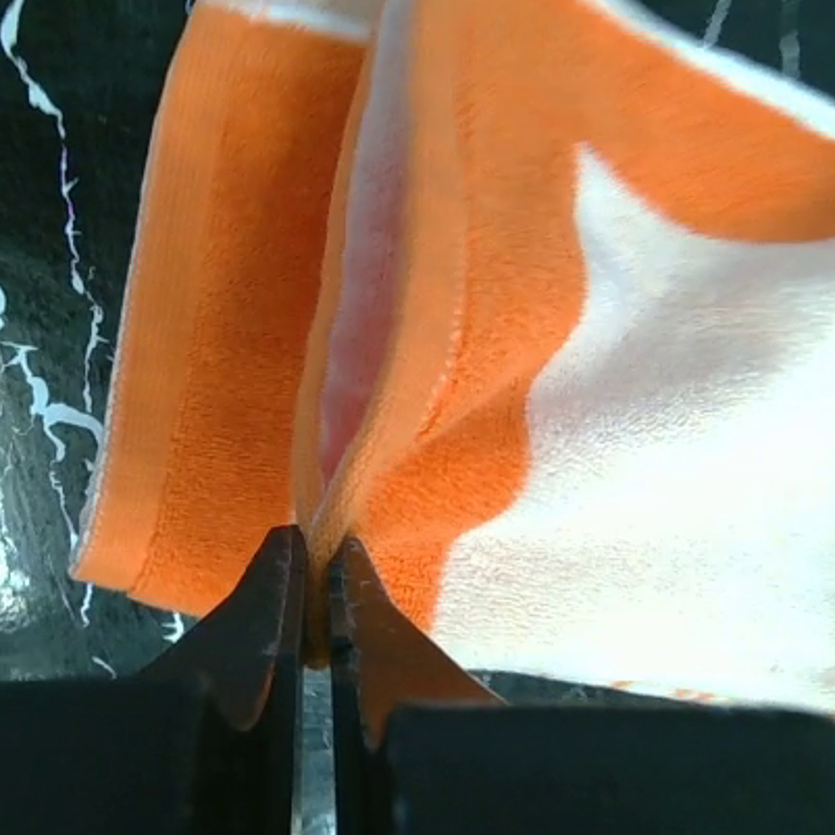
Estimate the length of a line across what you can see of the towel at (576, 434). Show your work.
Real size ≈ 18.9 cm
Endpoints: (531, 672), (655, 18)
Size in pixels = √((655 − 531)² + (672 − 18)²) = 666 px
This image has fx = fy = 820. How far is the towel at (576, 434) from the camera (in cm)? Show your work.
Depth = focal length × real size / size in pixels = 820 × 18.9 / 666 = 23.3 cm
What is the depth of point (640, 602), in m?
0.246
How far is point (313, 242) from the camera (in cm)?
21.1
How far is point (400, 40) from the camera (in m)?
0.195
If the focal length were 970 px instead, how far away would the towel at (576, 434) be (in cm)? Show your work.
Depth = focal length × real size / size in pixels = 970 × 18.9 / 666 = 27.5 cm
